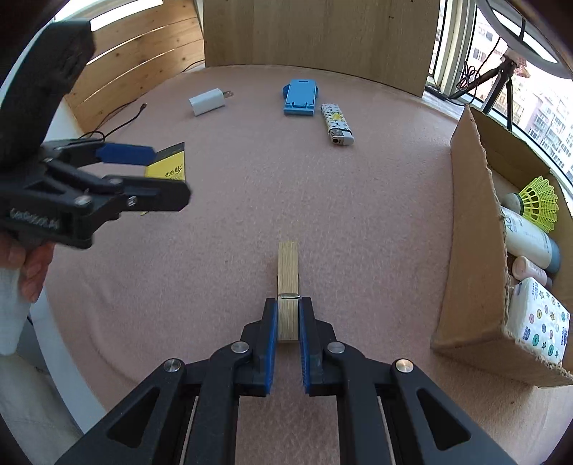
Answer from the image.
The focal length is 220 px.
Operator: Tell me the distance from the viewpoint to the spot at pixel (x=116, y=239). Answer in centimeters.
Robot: Estimated at 16.3cm.
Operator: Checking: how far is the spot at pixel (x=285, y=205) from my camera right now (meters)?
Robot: About 0.166m from the camera.
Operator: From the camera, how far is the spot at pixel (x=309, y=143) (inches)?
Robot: Around 8.0in.
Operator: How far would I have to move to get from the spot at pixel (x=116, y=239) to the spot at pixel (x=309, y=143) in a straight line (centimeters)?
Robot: That's roughly 21.0cm.
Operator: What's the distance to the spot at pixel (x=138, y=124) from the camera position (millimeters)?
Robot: It's roughly 286mm from the lens.
